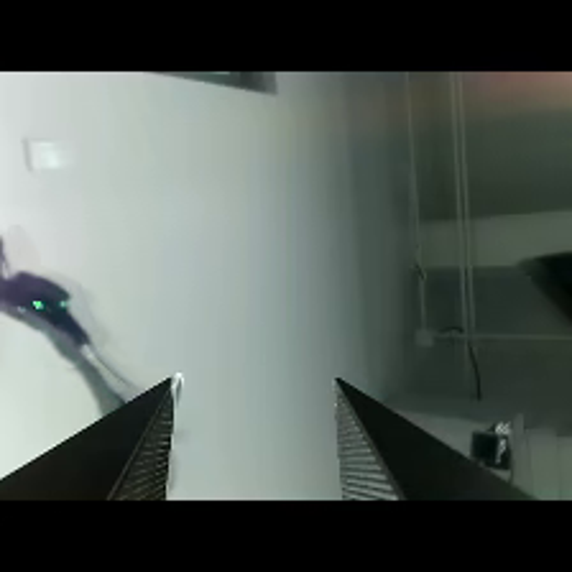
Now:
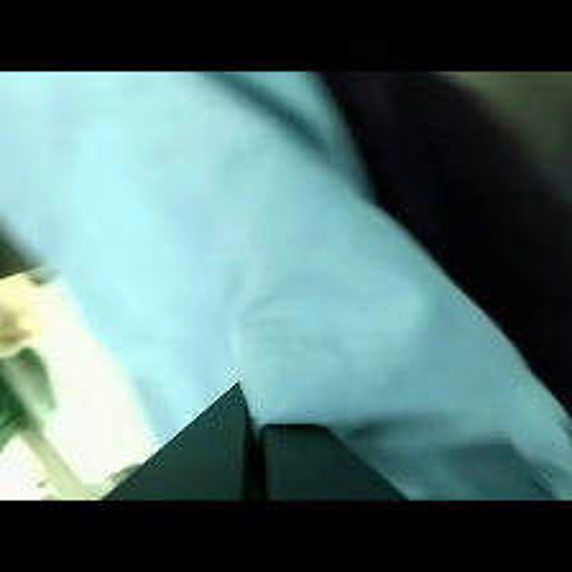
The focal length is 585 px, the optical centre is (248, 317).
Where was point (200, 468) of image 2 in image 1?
on the gripper
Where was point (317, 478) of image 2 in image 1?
on the gripper
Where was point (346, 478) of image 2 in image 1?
on the gripper
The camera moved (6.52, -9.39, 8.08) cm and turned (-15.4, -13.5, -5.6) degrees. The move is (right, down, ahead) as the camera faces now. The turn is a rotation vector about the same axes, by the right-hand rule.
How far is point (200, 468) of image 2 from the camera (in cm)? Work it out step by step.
In image 1: it moves with the camera, so can't triangulate
Depth ≈ 10.9 cm
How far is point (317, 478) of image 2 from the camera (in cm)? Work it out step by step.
In image 1: it moves with the camera, so can't triangulate
Depth ≈ 10.7 cm
